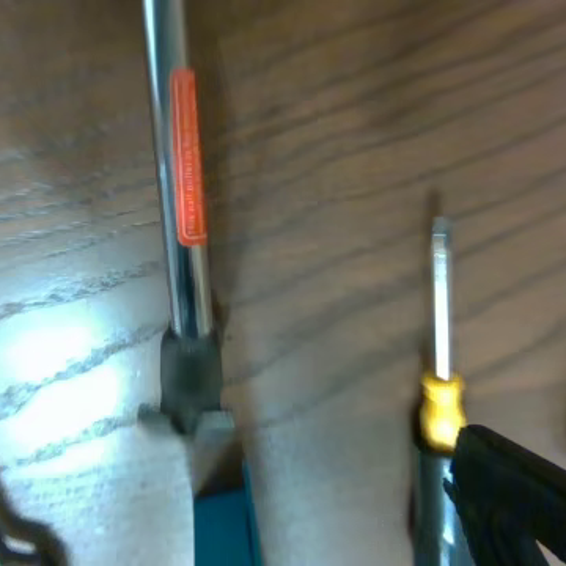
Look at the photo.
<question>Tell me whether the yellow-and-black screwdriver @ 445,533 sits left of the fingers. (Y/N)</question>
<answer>N</answer>
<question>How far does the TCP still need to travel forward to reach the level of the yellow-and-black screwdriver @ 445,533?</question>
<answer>4.7 centimetres</answer>
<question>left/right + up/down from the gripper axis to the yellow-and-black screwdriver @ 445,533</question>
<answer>7.8 centimetres to the right and 7.6 centimetres down</answer>
